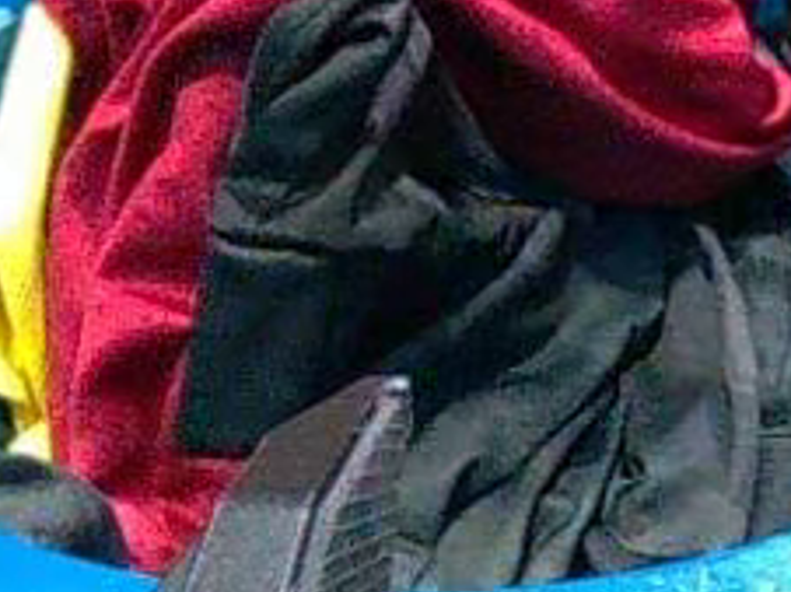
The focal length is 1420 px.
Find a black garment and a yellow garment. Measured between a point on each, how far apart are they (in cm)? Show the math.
Black garment: pixel (649, 387), depth ≈ 35.3 cm
Yellow garment: pixel (1, 229), depth ≈ 32.5 cm
Offset in the image plane ≈ 15.4 cm
Depth offset = 35.3 - 32.5 = 2.8 cm
Straight-line distance = sqrt(offset in the image plane^2 + depth offset^2) = sqrt(15.4^2 + 2.8^2) = 15.7 cm
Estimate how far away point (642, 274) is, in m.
0.363
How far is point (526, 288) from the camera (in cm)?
34.7
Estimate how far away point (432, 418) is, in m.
0.336
